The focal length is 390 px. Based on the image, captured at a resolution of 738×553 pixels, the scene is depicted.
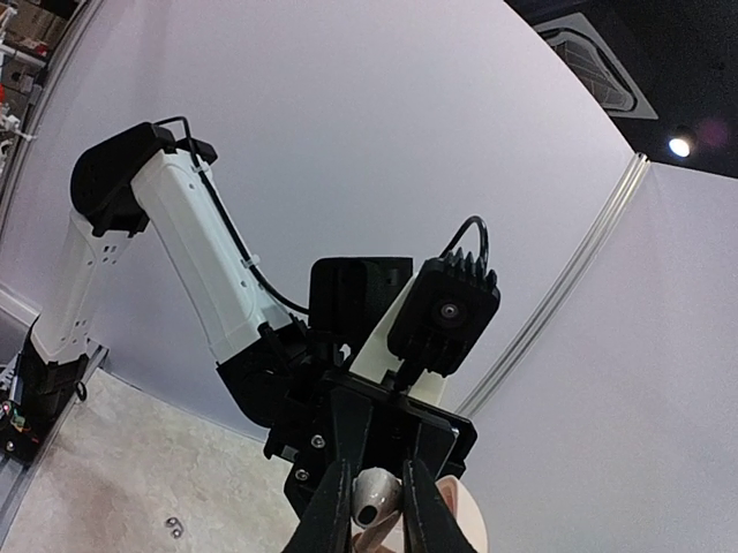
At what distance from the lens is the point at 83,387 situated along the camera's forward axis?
0.50 metres

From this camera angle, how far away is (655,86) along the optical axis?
2013 millimetres

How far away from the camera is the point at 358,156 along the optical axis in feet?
1.99

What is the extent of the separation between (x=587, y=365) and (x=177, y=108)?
2.718 feet

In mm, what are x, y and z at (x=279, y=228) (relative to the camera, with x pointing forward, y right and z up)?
(617, -146, 75)

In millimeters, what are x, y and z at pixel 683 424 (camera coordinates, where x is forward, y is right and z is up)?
(434, 472, -225)

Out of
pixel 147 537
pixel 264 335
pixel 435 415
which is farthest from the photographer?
pixel 147 537

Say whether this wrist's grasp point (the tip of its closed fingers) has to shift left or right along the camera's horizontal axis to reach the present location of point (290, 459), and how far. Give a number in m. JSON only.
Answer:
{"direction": "left", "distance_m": 0.045}

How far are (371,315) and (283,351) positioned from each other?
0.07 meters

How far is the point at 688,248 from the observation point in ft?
1.81

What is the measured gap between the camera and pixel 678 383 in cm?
47.3

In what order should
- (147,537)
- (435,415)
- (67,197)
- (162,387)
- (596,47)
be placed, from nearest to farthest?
(435,415) < (147,537) < (67,197) < (162,387) < (596,47)

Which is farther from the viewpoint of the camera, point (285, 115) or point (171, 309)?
point (171, 309)

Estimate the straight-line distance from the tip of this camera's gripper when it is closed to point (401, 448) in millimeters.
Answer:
85

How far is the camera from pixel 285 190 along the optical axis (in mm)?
598

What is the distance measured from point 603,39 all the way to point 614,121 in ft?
2.46

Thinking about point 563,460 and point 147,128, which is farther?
point 563,460

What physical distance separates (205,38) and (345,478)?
2.039ft

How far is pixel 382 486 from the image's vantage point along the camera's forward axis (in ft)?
0.32

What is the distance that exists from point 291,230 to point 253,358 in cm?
38.0

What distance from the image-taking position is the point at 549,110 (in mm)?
646

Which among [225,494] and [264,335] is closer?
[264,335]

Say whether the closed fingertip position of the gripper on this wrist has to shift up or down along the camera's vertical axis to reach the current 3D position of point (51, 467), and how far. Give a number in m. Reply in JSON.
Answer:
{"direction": "down", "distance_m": 0.199}

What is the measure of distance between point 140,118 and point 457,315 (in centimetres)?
58.2

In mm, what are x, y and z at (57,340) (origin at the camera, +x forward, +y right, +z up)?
(343, -355, -74)

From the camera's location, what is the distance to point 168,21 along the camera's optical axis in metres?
0.46

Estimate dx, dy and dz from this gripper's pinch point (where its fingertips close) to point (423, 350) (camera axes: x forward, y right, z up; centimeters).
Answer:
(7.5, 2.2, 2.0)
